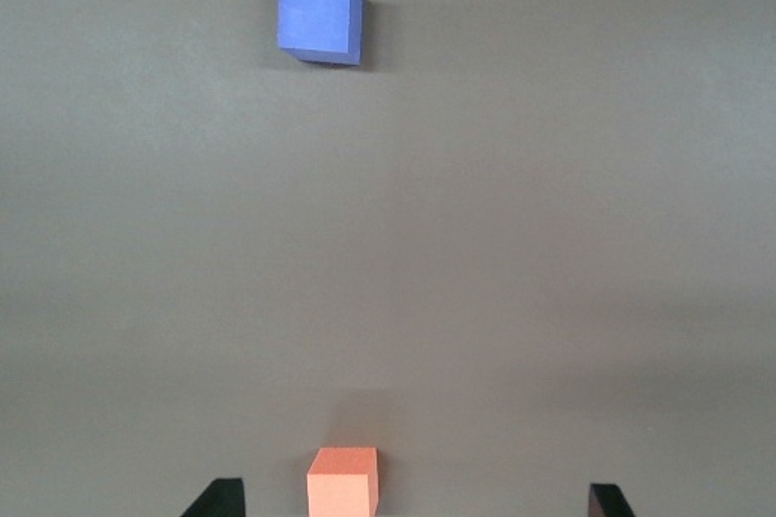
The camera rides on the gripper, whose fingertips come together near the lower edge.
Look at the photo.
[request] I'd like to know the vertical offset, gripper frame, from my fingers' line to the blue block @ (x=321, y=6).
A. down: 249 mm
B. up: 249 mm
[reply] B. up: 249 mm
[request] what's the side-to-side gap from the fingers to the blue block @ (x=321, y=6)
A. left: 101 mm
B. right: 101 mm
[reply] A. left: 101 mm
[request] How far forward along the approach axis does the blue block @ (x=321, y=6) sit relative to the gripper's fingertips?
A. 351 mm
B. 75 mm
C. 210 mm
D. 126 mm
[reply] A. 351 mm
